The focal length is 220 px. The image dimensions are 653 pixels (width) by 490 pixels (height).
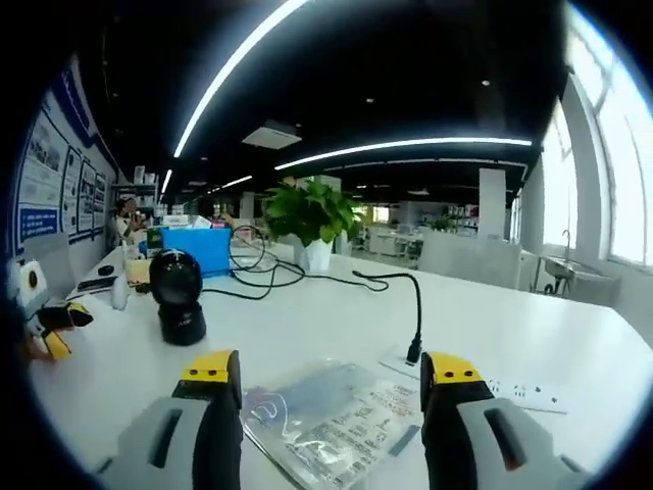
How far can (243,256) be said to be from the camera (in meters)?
0.898

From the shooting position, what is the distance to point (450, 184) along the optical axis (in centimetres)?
472.4

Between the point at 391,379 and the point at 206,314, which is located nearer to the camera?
the point at 391,379

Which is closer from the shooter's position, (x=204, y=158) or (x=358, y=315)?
(x=358, y=315)

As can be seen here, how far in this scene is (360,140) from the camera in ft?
12.657

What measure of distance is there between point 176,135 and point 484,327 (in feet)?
17.195

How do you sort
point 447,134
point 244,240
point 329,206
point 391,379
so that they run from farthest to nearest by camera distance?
point 447,134
point 244,240
point 329,206
point 391,379

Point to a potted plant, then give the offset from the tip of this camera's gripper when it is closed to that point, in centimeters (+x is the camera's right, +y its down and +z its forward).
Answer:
[306, 209], offset (-11.5, -19.0, 54.4)

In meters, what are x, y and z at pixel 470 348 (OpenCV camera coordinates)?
(0.215, 0.157, 0.282)

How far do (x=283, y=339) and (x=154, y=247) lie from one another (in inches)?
24.92

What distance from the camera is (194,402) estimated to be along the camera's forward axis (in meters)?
0.050

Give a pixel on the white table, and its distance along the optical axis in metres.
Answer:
(306, 327), 0.360 metres

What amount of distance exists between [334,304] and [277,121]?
150.38 inches

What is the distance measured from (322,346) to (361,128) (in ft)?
12.758

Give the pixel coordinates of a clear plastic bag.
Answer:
(332, 419)

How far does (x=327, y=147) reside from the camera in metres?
4.267

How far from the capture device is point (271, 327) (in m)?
0.348

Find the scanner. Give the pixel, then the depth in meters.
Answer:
[182,306], 0.247 meters

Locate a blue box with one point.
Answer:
(194, 250)

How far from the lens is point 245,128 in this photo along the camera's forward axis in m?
3.320

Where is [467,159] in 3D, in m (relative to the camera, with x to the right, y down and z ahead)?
(2.824, -2.042, 3.848)

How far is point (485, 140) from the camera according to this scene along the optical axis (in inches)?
106.49

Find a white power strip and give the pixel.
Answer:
(490, 386)
